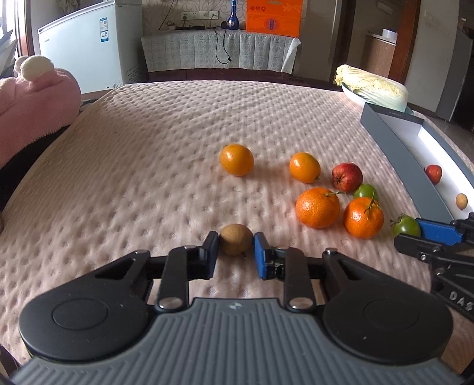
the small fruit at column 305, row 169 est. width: 0.034 metres
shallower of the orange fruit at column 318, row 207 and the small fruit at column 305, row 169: The orange fruit
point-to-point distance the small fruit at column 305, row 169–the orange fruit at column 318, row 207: 0.058 metres
